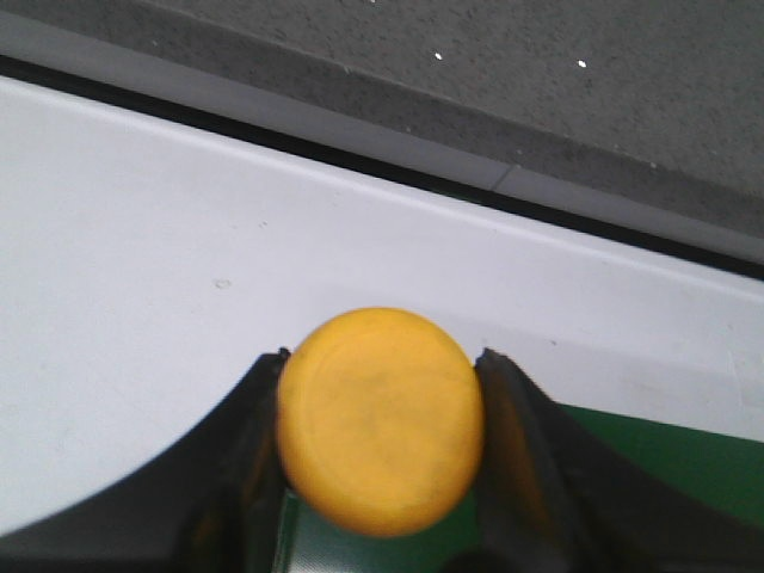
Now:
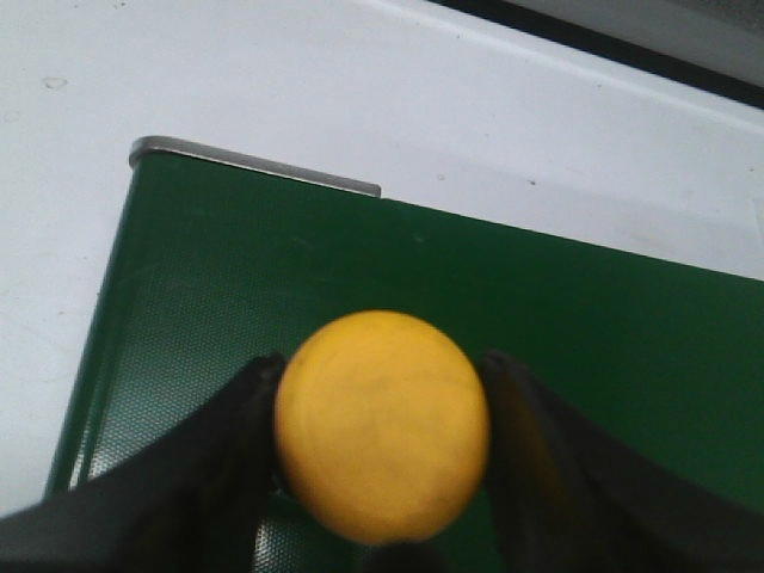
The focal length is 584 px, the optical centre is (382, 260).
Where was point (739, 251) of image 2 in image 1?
[721, 396]
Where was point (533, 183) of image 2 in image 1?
[554, 343]
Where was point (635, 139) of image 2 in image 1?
[633, 304]
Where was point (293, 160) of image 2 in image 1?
hidden
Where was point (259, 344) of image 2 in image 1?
hidden
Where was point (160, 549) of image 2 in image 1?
on the gripper
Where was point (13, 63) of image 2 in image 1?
[196, 271]
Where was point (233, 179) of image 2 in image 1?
hidden
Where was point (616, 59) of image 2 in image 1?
[617, 238]
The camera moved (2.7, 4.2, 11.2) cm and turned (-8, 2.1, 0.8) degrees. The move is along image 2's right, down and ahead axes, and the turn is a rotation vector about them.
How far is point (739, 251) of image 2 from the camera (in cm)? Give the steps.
In image 1: (721, 396)
Lens distortion: small
Without the rotation = (721, 396) rotated by (8, -2.1, -0.8) degrees = (687, 306)
Shift in y = 306 - 251 = 55 px
Pixels from centre = 306 - 260 = 46 px
Depth = (focal length × move down - pixels from centre × move ahead) / shift = (584 × 4.2 - 46 × 11.2) / 55 = (2452.8 - 515.2) / 55 = 1937.6 / 55 = 35.2 cm
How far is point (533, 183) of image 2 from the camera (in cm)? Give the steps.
In image 1: (554, 343)
Lens distortion: small
Without the rotation = (554, 343) rotated by (8, -2.1, -0.8) degrees = (530, 258)
Shift in y = 258 - 183 = 75 px
Pixels from centre = 258 - 260 = -2 px
Depth = (focal length × move down - pixels from centre × move ahead) / shift = (584 × 4.2 - (-2) × 11.2) / 75 = (2452.8 - (-22.4)) / 75 = 2475.2 / 75 = 33.0 cm
